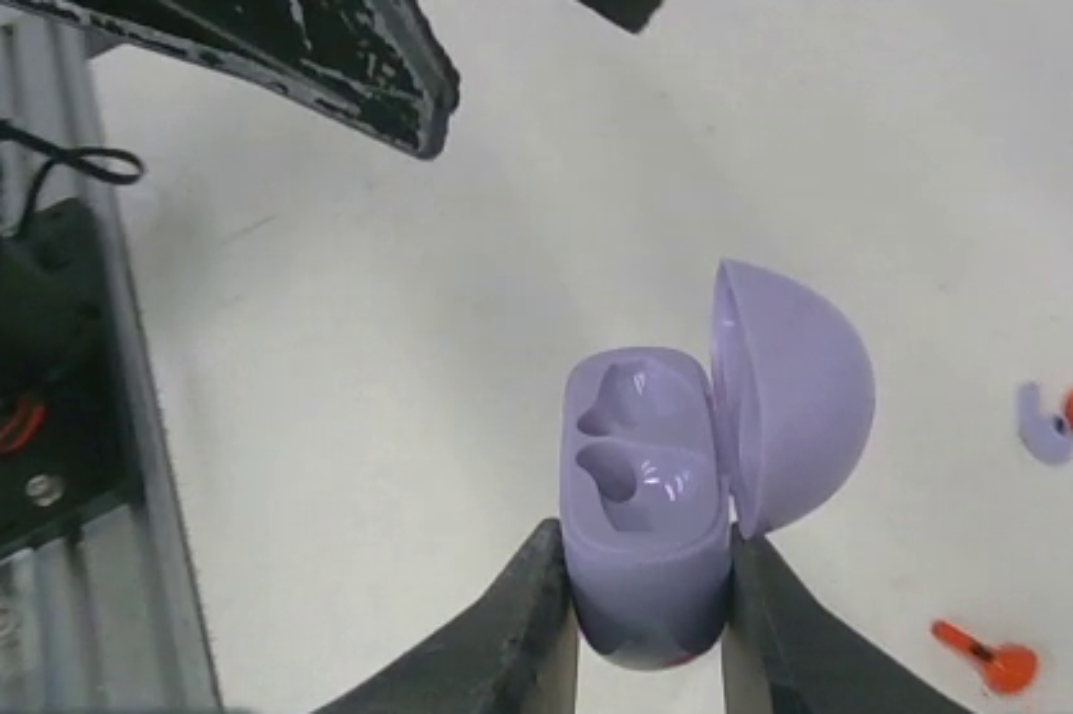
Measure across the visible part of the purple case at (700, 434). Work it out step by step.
Actual size ≈ 4.7 cm
Edge pixels: (573, 592), (816, 293)
Size in the image = √((816 - 573)² + (592 - 293)²) = 385 px
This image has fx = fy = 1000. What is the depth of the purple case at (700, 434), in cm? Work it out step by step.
Depth = focal length · actual size / size in the image = 1000 · 4.7 / 385 = 12.2 cm
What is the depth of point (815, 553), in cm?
33.7
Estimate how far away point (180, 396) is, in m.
0.436
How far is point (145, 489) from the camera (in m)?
0.416
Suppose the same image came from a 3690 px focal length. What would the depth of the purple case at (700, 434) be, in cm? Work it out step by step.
Depth = focal length · actual size / size in the image = 3690 · 4.7 / 385 = 45.0 cm
